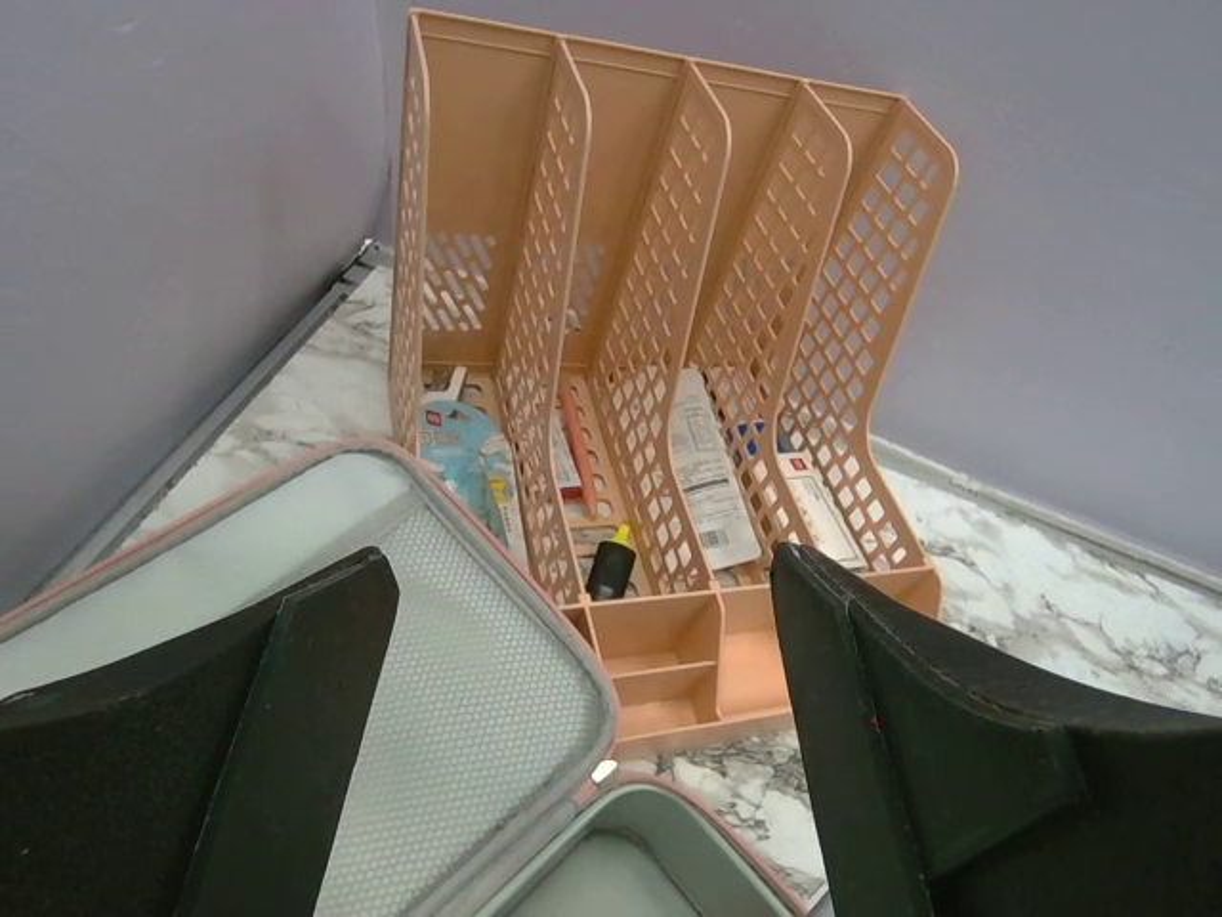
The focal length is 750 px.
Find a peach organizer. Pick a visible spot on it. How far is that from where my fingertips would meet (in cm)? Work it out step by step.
Where the fingertips would meet: at (581, 561), depth ≈ 14.9 cm
Peach organizer: at (625, 218), depth ≈ 51.8 cm
Ahead = object depth - fingertip depth = 51.8 - 14.9 = 36.9 cm
Right of the fingertips ≈ 1.2 cm
Down from the fingertips ≈ -19.1 cm
Straight-line distance = √(ahead² + right² + down²) = √(36.9² + 1.2² + (-19.1)²) = 41.6 cm
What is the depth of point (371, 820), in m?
0.311
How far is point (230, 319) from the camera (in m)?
0.528
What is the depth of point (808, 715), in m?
0.125
